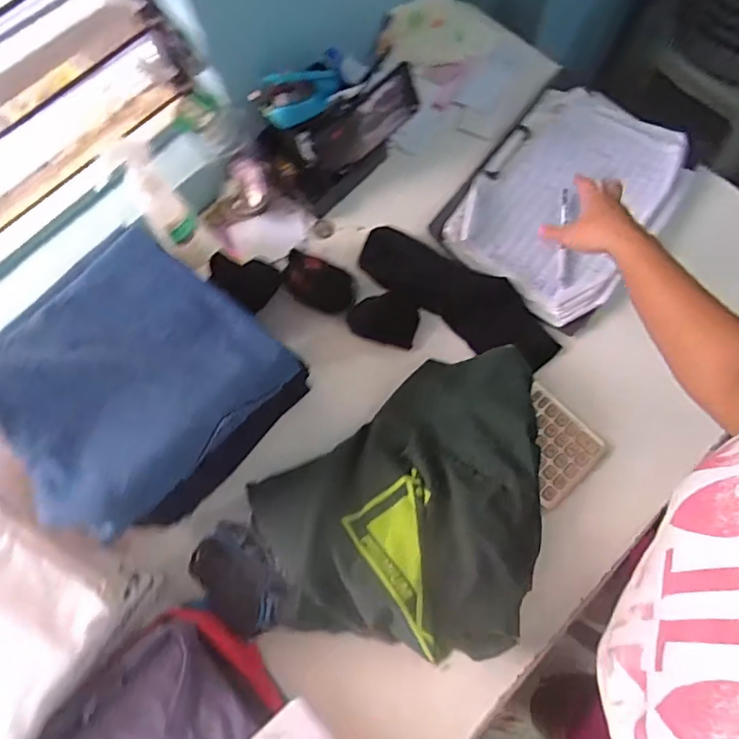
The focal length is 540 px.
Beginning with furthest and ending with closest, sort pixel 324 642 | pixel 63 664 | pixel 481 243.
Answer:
pixel 481 243 → pixel 324 642 → pixel 63 664

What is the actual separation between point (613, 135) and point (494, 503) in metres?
0.53

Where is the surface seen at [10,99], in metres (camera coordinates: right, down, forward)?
(-0.421, -0.317, 0.636)

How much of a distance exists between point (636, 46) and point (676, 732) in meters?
1.56

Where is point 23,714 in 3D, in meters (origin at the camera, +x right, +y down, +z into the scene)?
(-0.313, 0.312, 0.490)

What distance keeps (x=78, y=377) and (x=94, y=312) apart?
66 millimetres

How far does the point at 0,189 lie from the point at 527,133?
27.93 inches

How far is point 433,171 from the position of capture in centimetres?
79.0

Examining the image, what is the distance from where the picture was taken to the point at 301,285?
669 millimetres

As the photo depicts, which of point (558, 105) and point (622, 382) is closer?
point (622, 382)

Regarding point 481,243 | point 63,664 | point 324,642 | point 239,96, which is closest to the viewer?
point 63,664

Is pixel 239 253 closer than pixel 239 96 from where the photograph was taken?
Yes

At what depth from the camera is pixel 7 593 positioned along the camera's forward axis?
490 mm

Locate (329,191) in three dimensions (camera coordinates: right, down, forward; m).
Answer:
(-0.056, -0.248, 0.754)

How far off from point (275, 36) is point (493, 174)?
1.595 ft

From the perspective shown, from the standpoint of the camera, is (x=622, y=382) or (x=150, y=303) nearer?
(x=150, y=303)

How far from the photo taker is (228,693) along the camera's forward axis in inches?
21.08

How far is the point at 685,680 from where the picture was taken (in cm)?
26.1

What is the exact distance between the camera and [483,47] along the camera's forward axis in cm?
80.2

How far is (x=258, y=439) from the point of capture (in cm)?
65.7

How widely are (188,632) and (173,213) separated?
0.45 metres

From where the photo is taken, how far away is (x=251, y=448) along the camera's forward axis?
0.66 m

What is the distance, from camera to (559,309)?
2.247ft
